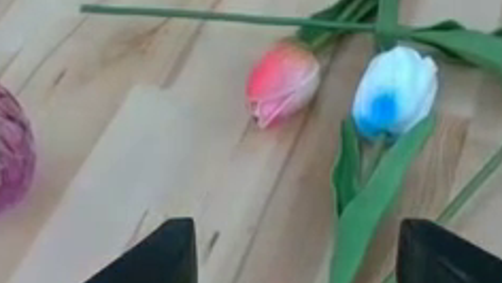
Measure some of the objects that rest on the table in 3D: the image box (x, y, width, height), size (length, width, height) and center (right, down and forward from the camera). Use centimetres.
- pink artificial tulip: [247, 40, 74, 88], [4.0, 2.4, 3.3], [1.6, -2.4, 34.4] cm

